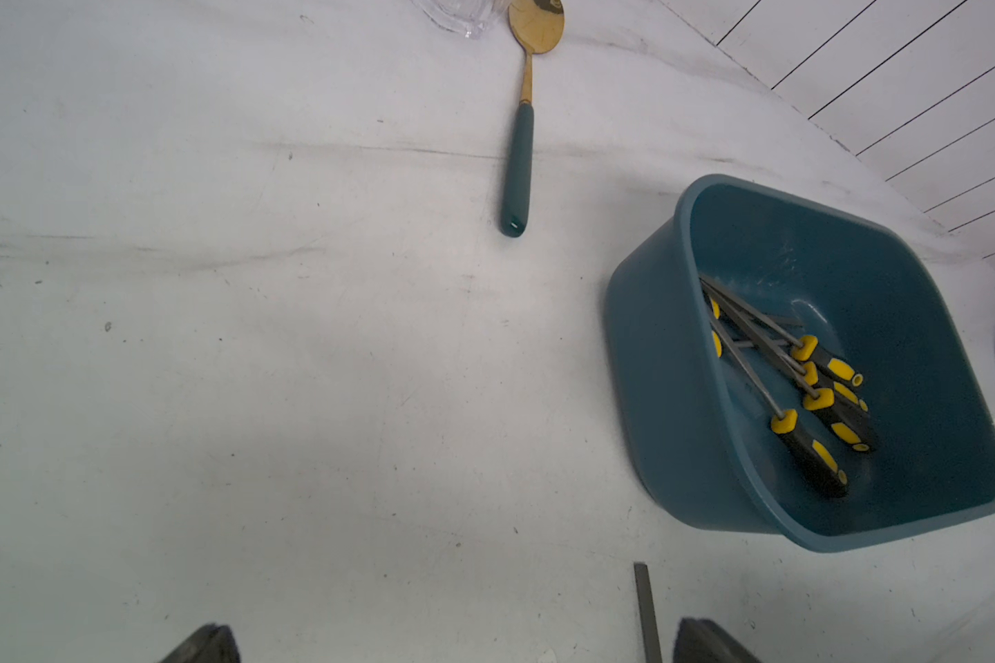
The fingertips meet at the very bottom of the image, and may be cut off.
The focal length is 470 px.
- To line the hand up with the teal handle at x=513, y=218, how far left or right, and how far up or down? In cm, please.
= 3.7 to the right and 4.9 up
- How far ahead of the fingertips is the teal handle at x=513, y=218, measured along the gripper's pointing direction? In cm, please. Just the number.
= 18.3
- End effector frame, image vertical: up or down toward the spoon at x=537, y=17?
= up
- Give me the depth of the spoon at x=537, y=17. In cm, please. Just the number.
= 28.6
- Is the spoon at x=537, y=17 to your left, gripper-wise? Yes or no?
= no
